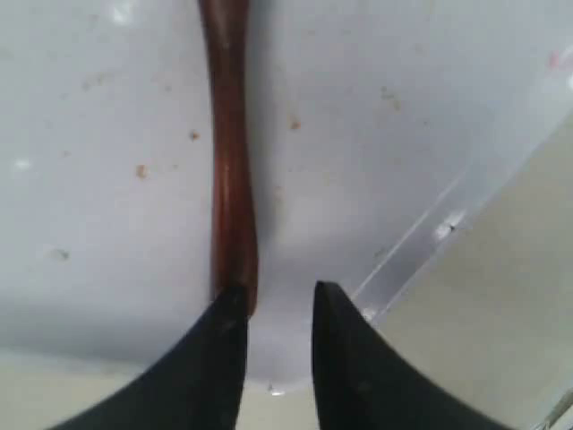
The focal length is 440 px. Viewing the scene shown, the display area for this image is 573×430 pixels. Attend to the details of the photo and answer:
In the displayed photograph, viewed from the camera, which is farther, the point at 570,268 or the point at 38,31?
the point at 570,268

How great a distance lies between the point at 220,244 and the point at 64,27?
70 millimetres

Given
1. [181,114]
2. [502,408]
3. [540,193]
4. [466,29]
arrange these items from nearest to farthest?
[181,114]
[466,29]
[540,193]
[502,408]

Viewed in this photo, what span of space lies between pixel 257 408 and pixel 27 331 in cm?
9.3

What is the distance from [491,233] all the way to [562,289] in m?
0.12

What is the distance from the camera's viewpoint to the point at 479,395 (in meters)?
0.33

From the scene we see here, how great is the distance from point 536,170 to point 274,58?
0.15m

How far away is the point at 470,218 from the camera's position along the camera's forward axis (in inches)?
7.82

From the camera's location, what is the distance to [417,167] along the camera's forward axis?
0.549ft

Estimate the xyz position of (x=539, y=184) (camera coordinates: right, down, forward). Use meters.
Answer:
(0.122, -0.006, 0.213)

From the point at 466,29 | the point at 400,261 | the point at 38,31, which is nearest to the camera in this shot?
the point at 38,31

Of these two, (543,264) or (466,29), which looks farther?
(543,264)

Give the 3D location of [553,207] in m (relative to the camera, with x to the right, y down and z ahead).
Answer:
(0.140, 0.005, 0.232)

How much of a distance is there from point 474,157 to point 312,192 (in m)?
0.07

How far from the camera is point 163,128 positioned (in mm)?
115

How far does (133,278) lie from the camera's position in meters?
0.14

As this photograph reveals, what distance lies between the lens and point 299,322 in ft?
0.30

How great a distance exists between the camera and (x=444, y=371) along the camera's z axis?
280 millimetres

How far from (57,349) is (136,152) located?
0.218 ft

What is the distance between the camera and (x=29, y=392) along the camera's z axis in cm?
14.4

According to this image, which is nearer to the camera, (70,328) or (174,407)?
(174,407)

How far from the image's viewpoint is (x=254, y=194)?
0.459ft

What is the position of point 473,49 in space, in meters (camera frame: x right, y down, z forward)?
(0.063, -0.049, 0.149)
